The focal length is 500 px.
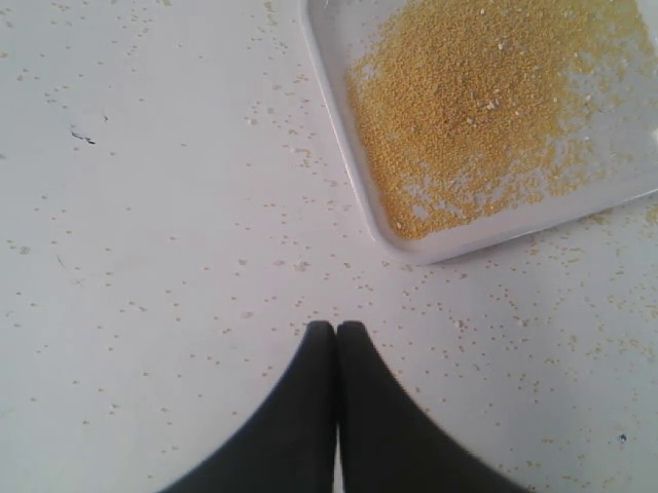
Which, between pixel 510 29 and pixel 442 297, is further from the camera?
pixel 510 29

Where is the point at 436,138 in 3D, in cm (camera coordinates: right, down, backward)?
(6.8, -5.4, -31.7)

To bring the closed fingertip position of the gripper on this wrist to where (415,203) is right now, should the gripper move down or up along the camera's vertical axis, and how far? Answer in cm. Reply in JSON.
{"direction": "up", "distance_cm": 4.4}

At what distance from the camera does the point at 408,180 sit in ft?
1.02

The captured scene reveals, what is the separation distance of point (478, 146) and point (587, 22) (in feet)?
0.41

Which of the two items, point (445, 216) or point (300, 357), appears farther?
point (445, 216)

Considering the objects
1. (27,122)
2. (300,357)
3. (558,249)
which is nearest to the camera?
(300,357)

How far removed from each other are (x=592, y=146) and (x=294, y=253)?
209 millimetres

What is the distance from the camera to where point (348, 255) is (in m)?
0.30

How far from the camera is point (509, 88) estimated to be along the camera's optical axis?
331 millimetres

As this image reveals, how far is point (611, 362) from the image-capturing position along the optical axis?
316 mm

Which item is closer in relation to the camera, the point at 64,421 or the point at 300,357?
the point at 300,357

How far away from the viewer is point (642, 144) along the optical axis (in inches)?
13.52

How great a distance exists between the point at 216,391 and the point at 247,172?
0.408 ft

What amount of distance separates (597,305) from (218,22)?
11.62 inches

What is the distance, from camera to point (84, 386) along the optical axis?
10.37 inches

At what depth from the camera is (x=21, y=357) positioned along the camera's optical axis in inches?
10.29

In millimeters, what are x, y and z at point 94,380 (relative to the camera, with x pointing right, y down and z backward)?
(-121, 81, -265)

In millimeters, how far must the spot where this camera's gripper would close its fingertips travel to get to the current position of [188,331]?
178

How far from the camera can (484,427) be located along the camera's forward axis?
0.29 metres

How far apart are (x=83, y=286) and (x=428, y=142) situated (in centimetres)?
21.5

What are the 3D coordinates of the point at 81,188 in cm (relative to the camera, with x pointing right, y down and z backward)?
(-13.6, -2.0, -28.2)

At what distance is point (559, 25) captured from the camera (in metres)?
0.34

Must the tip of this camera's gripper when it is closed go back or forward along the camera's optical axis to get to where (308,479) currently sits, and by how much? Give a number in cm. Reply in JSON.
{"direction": "back", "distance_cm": 5.9}

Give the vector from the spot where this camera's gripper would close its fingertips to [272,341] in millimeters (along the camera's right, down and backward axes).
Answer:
(-33, 34, -164)

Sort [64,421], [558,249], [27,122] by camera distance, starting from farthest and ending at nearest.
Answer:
[558,249]
[27,122]
[64,421]

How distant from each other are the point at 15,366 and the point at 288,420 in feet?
0.80
